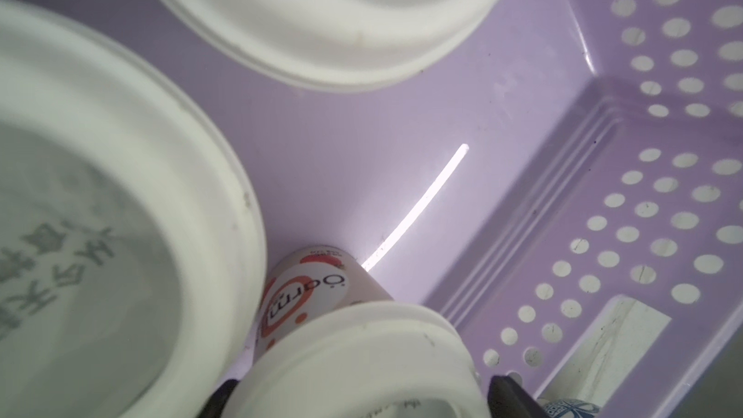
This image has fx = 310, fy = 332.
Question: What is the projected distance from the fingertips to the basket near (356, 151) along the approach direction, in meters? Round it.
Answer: Approximately 0.06 m

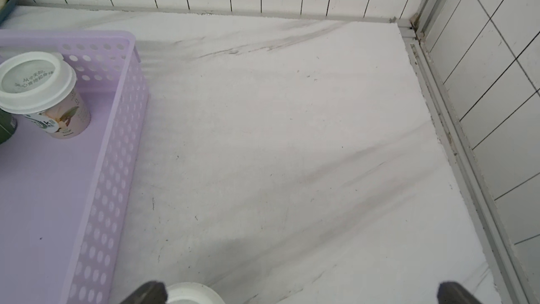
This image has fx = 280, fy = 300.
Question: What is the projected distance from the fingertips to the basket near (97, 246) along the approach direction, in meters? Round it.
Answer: Approximately 0.12 m

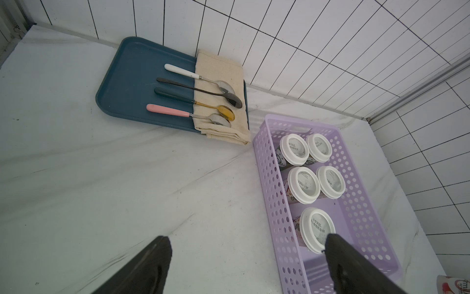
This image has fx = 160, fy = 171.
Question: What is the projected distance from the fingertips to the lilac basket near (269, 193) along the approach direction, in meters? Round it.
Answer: Approximately 0.20 m

